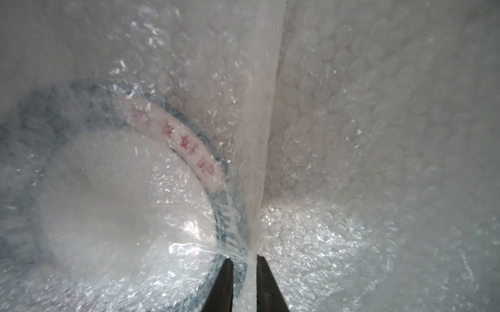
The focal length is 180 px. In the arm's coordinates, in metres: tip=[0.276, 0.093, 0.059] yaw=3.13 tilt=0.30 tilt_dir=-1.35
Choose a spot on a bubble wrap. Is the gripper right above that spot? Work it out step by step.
Bubble wrap: at (381, 234)
Where the gripper would land: (250, 217)
Error right in the image ≈ 0.096 m
Error up in the image ≈ -0.005 m
Image right, in the arm's axes = (cos(yaw), sin(yaw)) = (cos(3.13), sin(3.13)) = (-1.000, 0.012)
Image up, in the arm's axes = (-sin(yaw), cos(yaw)) = (-0.012, -1.000)
Move = error right · image right + error up · image up = 0.096 · (-1.000, 0.012) + (-0.005) · (-0.012, -1.000) = (-0.096, 0.006) m
New position = tip + move = (0.276, 0.093) + (-0.096, 0.006) = (0.180, 0.099) m
Distance to move = √((-0.096)² + 0.006²) = 0.096 m
Lined up (within 0.02 m)? 0.096 ≥ 0.02, so no
